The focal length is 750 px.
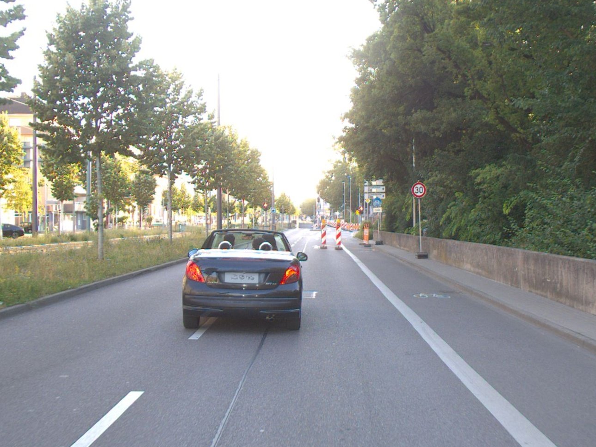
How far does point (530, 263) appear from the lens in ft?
50.1

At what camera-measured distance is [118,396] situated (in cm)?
662

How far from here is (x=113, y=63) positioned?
2063 cm

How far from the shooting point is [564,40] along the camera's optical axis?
14683 millimetres

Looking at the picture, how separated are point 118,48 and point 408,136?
1752 cm

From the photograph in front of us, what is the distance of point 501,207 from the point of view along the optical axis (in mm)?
21441

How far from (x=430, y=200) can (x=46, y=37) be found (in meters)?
17.2

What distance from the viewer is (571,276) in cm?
1281

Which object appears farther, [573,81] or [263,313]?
[573,81]

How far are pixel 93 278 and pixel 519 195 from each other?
10.1 meters

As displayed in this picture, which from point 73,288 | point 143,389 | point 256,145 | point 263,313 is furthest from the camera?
point 256,145

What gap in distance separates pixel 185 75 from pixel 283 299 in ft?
78.4

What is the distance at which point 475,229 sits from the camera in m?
24.4

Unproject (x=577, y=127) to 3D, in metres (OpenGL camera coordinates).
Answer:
(5.90, 1.94, -15.46)

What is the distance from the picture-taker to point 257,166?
199ft

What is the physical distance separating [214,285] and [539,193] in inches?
425

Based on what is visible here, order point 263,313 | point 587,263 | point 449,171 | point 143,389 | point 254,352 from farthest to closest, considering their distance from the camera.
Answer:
1. point 449,171
2. point 587,263
3. point 263,313
4. point 254,352
5. point 143,389

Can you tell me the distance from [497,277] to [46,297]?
414 inches

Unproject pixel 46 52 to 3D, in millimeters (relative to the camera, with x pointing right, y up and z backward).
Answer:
(-7011, 4574, -21282)

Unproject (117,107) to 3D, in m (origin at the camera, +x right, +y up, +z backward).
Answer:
(-5.08, 3.12, -21.40)

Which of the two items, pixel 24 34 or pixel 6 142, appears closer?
pixel 24 34

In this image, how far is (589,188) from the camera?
15.0 m

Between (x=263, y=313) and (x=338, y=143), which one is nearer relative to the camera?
(x=263, y=313)
